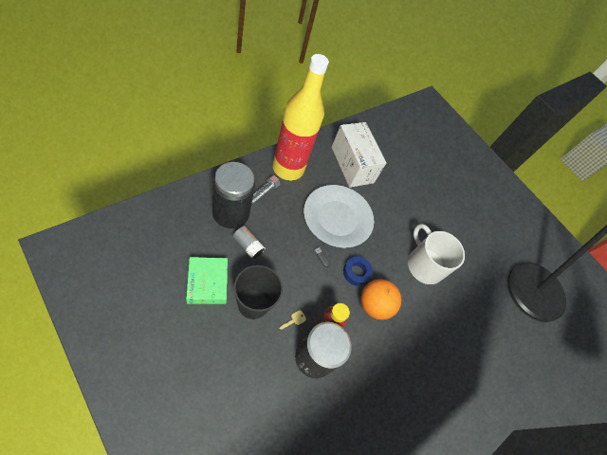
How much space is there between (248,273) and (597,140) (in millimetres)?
2488

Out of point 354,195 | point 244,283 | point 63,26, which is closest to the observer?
point 244,283

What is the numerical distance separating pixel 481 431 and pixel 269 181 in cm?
64.0

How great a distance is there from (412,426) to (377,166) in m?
0.53

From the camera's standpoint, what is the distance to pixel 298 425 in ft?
2.27

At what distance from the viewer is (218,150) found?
6.760 ft

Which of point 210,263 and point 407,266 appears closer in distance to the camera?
point 210,263

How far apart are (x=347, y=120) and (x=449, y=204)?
13.13 inches

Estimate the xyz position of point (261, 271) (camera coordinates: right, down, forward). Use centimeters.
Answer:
(-7.6, 7.9, 73.3)

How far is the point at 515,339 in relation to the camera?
2.820ft

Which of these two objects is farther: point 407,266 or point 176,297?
point 407,266

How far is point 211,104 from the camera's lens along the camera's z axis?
219.6 cm

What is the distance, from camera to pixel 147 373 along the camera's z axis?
683 millimetres

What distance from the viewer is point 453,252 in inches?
34.19

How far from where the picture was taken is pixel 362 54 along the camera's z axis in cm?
267.3

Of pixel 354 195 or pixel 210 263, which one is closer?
pixel 210 263

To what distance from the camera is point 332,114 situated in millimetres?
2352

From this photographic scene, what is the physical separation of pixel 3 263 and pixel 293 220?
1348 millimetres

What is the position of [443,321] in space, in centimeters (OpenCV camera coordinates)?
(28.9, 19.5, 84.4)

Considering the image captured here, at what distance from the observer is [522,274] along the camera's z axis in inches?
36.33

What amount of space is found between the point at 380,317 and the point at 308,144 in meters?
0.37

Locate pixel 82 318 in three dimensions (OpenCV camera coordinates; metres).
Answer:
(-0.380, 0.156, 0.703)

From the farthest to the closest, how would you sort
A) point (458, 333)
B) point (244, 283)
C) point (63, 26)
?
1. point (63, 26)
2. point (458, 333)
3. point (244, 283)
